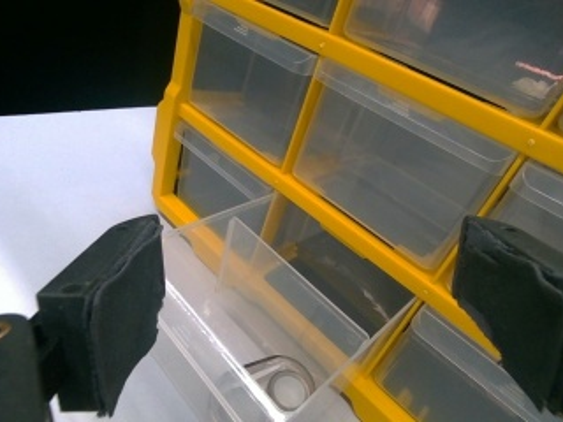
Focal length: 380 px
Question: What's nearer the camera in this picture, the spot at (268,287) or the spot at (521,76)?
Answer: spot at (521,76)

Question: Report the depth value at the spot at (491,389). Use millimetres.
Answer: 202

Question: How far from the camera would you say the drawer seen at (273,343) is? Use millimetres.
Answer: 265

